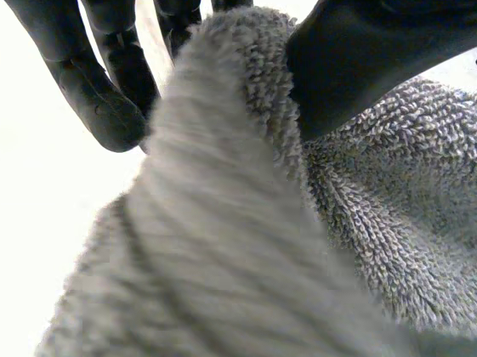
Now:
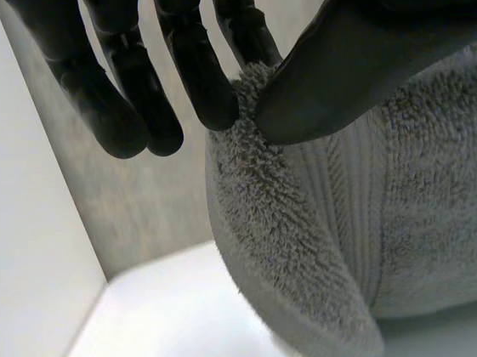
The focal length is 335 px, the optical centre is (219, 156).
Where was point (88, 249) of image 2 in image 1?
out of view
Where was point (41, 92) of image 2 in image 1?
out of view
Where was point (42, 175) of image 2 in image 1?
out of view
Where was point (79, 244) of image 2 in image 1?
out of view
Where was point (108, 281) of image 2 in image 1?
out of view
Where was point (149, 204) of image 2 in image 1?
out of view
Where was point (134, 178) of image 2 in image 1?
out of view
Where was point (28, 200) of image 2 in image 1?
out of view
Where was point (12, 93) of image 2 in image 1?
out of view
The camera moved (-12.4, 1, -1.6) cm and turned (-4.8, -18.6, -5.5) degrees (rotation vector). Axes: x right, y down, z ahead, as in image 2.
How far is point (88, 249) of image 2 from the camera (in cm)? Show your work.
Same point in image 1: out of view, so can't triangulate
Estimated depth ≈ 61.7 cm
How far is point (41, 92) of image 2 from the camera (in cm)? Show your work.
Same point in image 1: out of view, so can't triangulate
Estimated depth ≈ 60.5 cm
